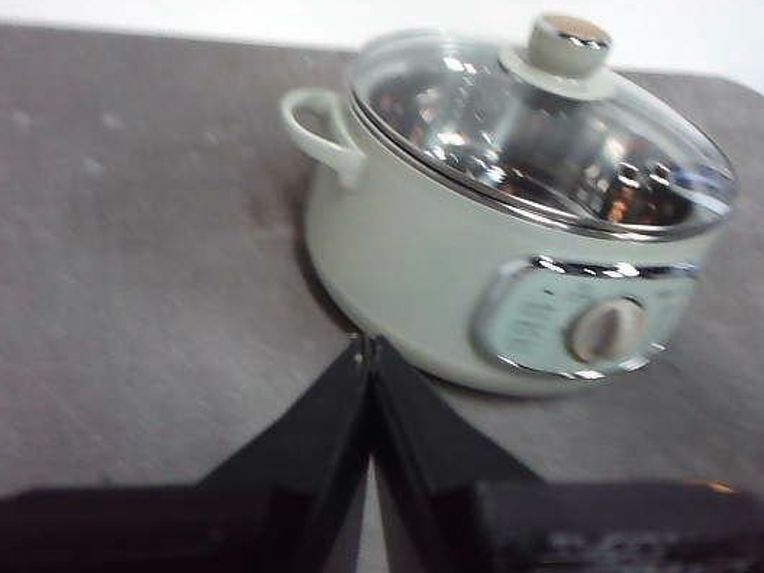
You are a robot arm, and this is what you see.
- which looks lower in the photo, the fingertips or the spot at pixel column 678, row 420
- The spot at pixel column 678, row 420.
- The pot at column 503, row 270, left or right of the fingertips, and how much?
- 6.6 centimeters right.
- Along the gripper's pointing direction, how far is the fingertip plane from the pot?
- 18.0 centimeters.
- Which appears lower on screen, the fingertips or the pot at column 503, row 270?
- The fingertips.
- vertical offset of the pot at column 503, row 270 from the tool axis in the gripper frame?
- 6.2 centimeters down.
